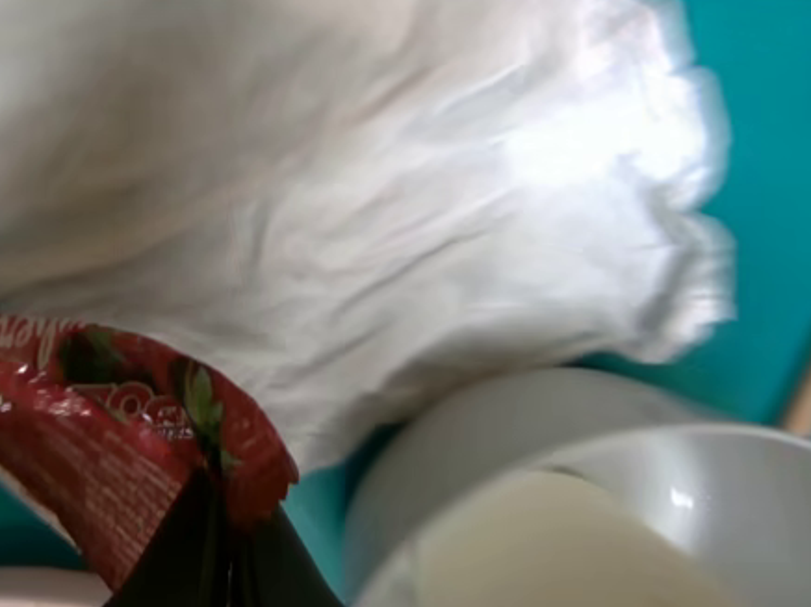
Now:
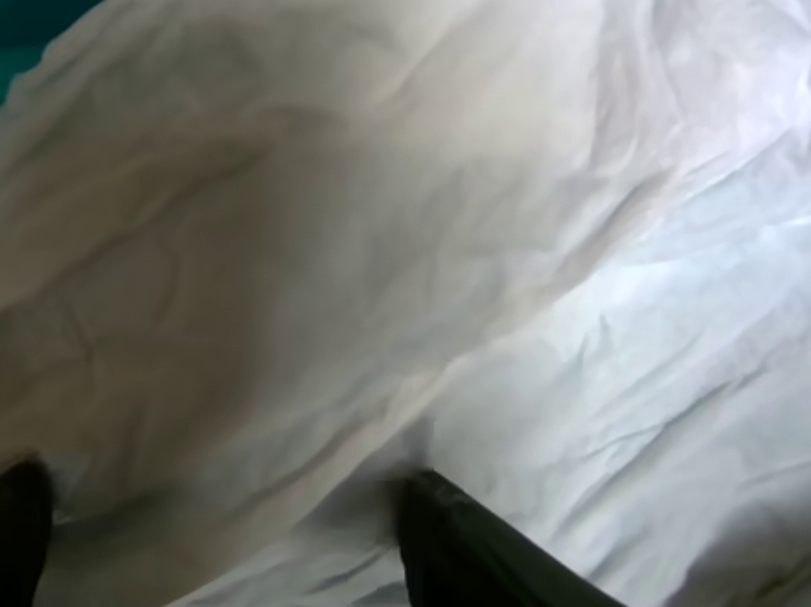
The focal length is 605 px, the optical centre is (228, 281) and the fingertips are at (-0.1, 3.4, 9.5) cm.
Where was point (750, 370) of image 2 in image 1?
[477, 230]
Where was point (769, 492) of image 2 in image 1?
[473, 321]
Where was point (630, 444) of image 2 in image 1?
[395, 264]
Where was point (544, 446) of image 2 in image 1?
[342, 254]
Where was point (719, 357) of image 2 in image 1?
[463, 218]
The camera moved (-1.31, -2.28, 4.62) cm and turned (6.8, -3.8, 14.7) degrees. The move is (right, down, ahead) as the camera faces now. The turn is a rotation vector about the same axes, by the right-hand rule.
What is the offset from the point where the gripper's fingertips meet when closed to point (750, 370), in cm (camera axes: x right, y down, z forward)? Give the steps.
Match in image 1: (477, 230)
Lens distortion: small
With the camera's turn undone = (477, 230) rotated by (-6.8, 3.8, -14.7) degrees = (510, 233)
Shift in x = 510 - 750 = -240 px
Pixels from centre = 510 - 228 = 282 px
Depth = (focal length × move right - pixels from centre × move ahead) / shift = (605 × (-1.31) - 282 × 4.62) / (-240) = (-792.55 - 1302.84) / (-240) = -2095.39 / (-240) = 8.7 cm
Right of the camera = (x - centre x) × depth / focal length = (750 - 228) × 8.7 / 605 = 7.5 cm
Down from the camera = (y - centre y) × depth / focal length = (370 - 281) × 8.7 / 605 = 1.3 cm
Offset = (right, down, depth) - fingertips = (7.5, 1.3, 8.7) - (-0.1, 3.4, 9.5) = (7.6, -2.1, -0.8) cm
If I closed now, would that point be between the fingertips? no
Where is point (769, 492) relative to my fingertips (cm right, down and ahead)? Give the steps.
Match in image 1: (473, 321)
Lens distortion: small
With the camera's turn undone = (473, 321) rotated by (-6.8, 3.8, -14.7) degrees = (535, 324)
Shift in x = 535 - 769 = -234 px
Pixels from centre = 535 - 228 = 307 px
Depth = (focal length × move right - pixels from centre × move ahead) / shift = (605 × (-1.31) - 307 × 4.62) / (-234) = (-792.55 - 1418.34) / (-234) = -2210.89 / (-234) = 9.4 cm
Right of the camera = (x - centre x) × depth / focal length = (769 - 228) × 9.4 / 605 = 8.4 cm
Down from the camera = (y - centre y) × depth / focal length = (492 - 281) × 9.4 / 605 = 3.3 cm
Offset = (right, down, depth) - fingertips = (8.4, 3.3, 9.4) - (-0.1, 3.4, 9.5) = (8.5, -0.1, -0.1) cm
If I closed now, would that point be between the fingertips? no
